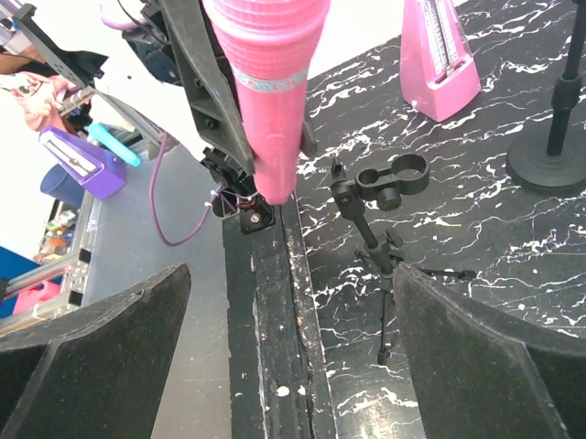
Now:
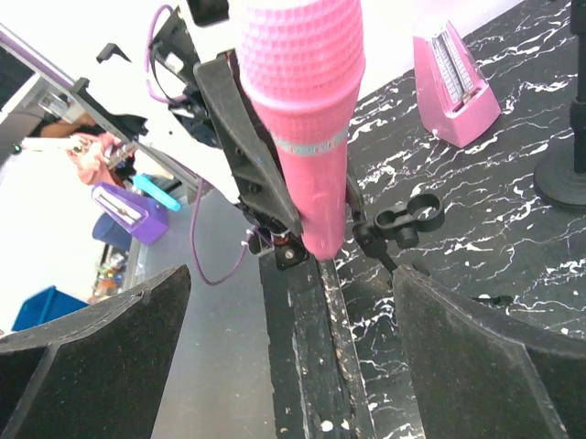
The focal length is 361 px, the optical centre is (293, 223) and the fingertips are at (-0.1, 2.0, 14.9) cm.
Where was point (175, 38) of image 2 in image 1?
out of view
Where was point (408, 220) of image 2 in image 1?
[392, 180]
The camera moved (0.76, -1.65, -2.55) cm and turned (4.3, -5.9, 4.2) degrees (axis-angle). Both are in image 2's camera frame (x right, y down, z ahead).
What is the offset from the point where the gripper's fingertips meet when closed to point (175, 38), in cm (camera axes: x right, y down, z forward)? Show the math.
In image 1: out of view, so can't triangulate
Estimated depth ≈ 27.7 cm
Right of the camera ≈ -9.2 cm
Down from the camera ≈ -14.4 cm
From the fingertips = (right, down, depth) - fingertips = (-9.2, -14.4, 27.7) - (-0.1, 2.0, 14.9) = (-9.1, -16.4, 12.8) cm
Between the fingers? no
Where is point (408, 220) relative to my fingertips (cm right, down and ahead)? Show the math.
In image 1: (392, 180)
Lens distortion: small
Corrected for the turn = (392, 180) rotated by (-4.3, 5.9, -4.2) degrees = (430, 198)
Parallax in x = 430 - 408 = 22 px
Pixels from centre = 430 - 293 = 137 px
Depth = (focal length * move right - pixels from centre * move ahead) / parallax = (361 * 0.76 - 137 * (-2.55)) / 22 = (274.36 - (-349.35)) / 22 = 623.71 / 22 = 28.4 cm
Right of the camera = (x - centre x) * depth / focal length = (408 - 293) * 28.4 / 361 = 9.0 cm
Down from the camera = (y - centre y) * depth / focal length = (220 - 223) * 28.4 / 361 = -0.2 cm
From the fingertips = (right, down, depth) - fingertips = (9.0, -0.2, 28.4) - (-0.1, 2.0, 14.9) = (9.1, -2.2, 13.5) cm
Between the fingers? no
